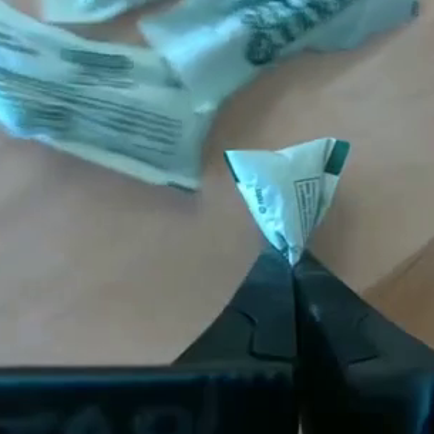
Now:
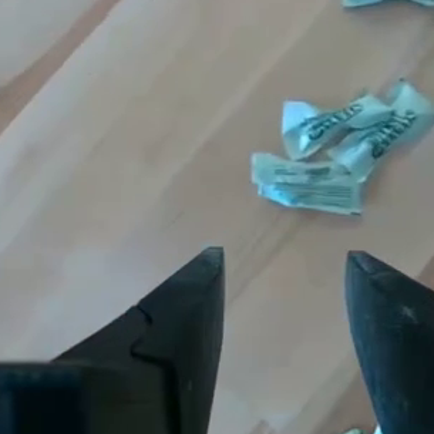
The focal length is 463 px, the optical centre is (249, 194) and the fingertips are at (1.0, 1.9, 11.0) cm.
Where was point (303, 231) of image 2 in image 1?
[49, 203]
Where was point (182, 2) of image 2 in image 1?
out of view
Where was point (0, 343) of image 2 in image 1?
out of view
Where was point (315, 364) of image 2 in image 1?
out of view
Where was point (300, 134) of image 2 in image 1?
out of view
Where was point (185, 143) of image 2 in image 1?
out of view
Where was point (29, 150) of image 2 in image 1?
out of view
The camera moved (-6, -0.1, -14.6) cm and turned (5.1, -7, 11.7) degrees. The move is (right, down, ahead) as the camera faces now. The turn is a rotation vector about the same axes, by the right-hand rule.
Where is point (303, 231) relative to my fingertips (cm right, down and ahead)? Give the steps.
Same point in image 1: (49, 203)
Lens distortion: small
Without the rotation = (49, 203) rotated by (-5.1, 7, -11.7) degrees = (121, 276)
Parallax in x = 121 - 303 = -182 px
Pixels from centre = 121 - 249 = -128 px
Depth = (focal length * move right - pixels from centre * move ahead) / parallax = (463 * (-6) - (-128) * (-14.6)) / (-182) = (-2778 - 1868.8) / (-182) = -4646.8 / (-182) = 25.5 cm
Right of the camera = (x - centre x) * depth / focal length = (303 - 249) * 25.5 / 463 = 3.0 cm
Down from the camera = (y - centre y) * depth / focal length = (231 - 194) * 25.5 / 463 = 2.0 cm
From the fingertips = (right, down, depth) - fingertips = (3.0, 2.0, 25.5) - (1.0, 1.9, 11.0) = (2.0, 0.1, 14.5) cm
Between the fingers? no
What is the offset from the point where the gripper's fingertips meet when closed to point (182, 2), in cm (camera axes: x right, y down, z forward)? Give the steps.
Same point in image 1: out of view, so can't triangulate
Estimated depth ≈ 25.5 cm
Right of the camera = (x - centre x) * depth / focal length = (182 - 249) * 25.5 / 463 = -3.7 cm
Down from the camera = (y - centre y) * depth / focal length = (2 - 194) * 25.5 / 463 = -10.6 cm
From the fingertips = (right, down, depth) - fingertips = (-3.7, -10.6, 25.5) - (1.0, 1.9, 11.0) = (-4.7, -12.5, 14.5) cm
Between the fingers? no
